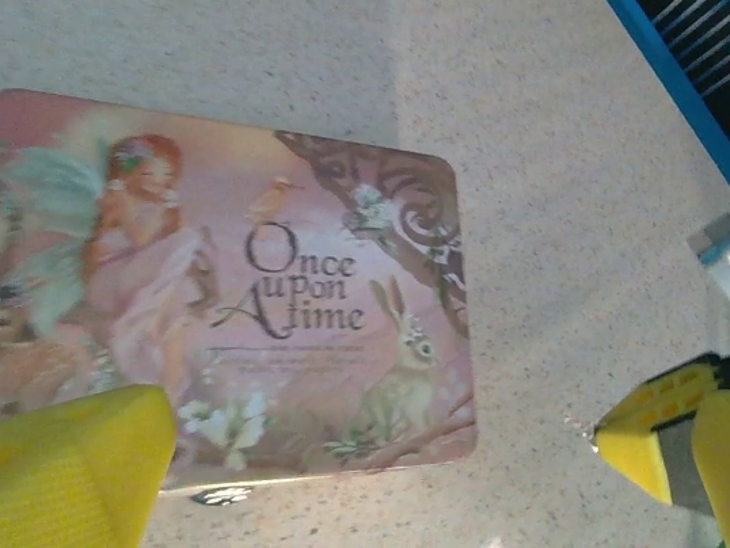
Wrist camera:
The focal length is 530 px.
After going 20 cm forward, am I still short of the tin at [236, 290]? Answer yes or no. no
Would you say the tin is left or right of the gripper? Confirmed: left.
